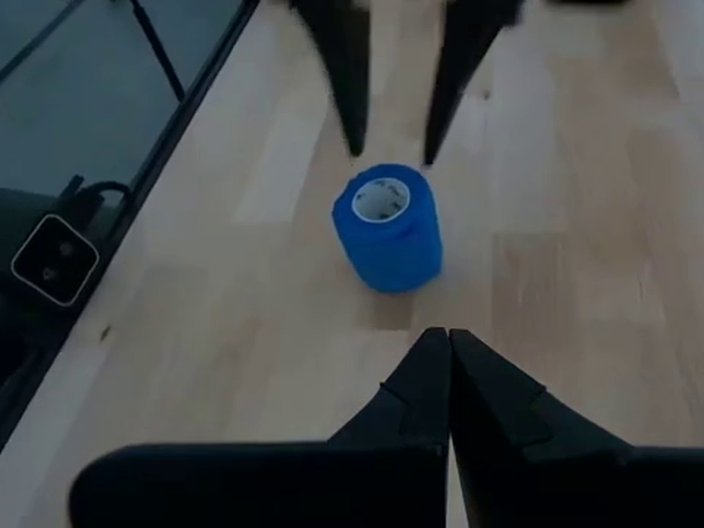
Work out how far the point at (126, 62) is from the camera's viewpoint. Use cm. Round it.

Roughly 214 cm.

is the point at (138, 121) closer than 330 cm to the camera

Yes.

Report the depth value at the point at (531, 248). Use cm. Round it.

Close to 26 cm.

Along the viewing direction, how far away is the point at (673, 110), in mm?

Close to 302 mm.

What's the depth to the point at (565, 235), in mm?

It's about 263 mm away.

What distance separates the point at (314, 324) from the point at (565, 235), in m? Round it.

Best guess: 0.15 m.

